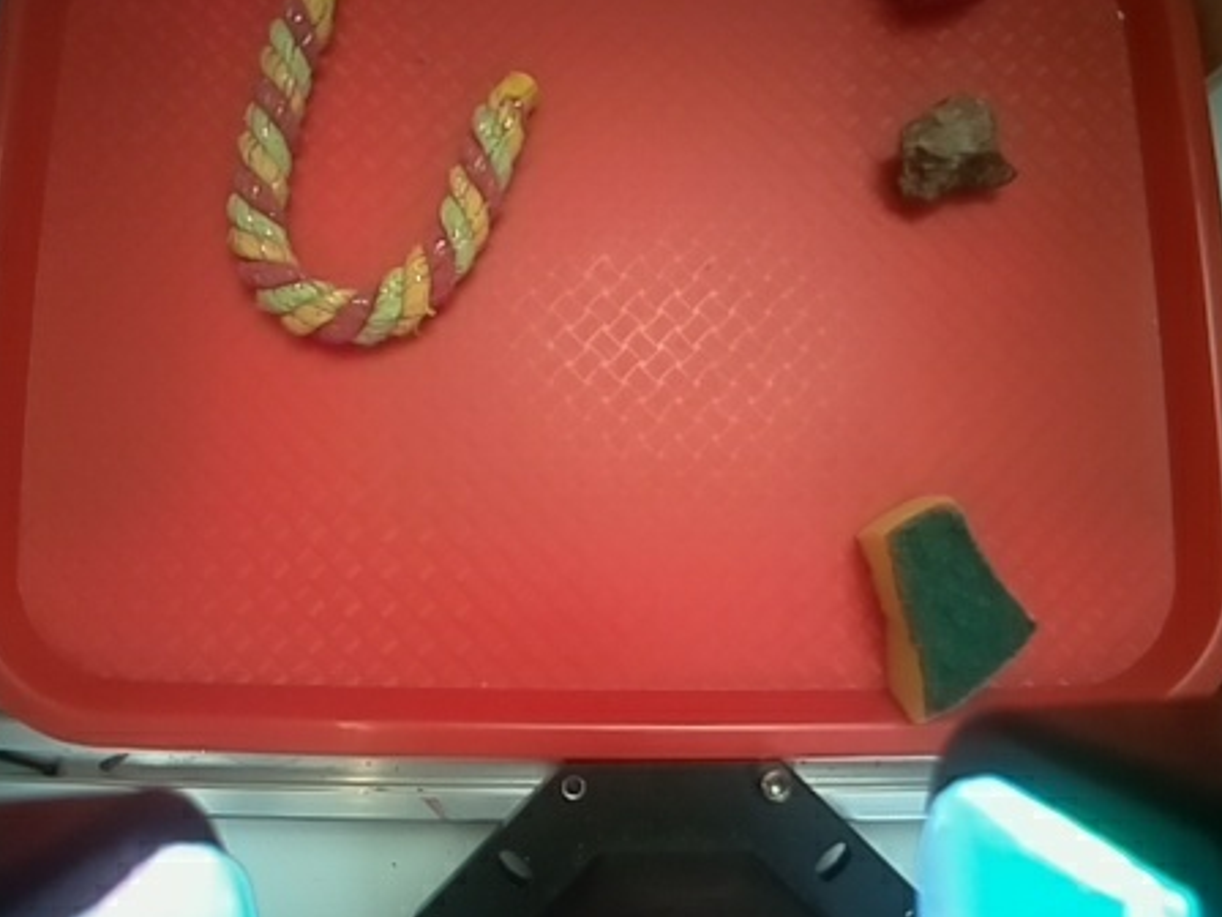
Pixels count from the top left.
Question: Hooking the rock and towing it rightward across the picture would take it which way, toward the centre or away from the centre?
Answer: away from the centre

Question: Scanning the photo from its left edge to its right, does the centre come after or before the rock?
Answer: before

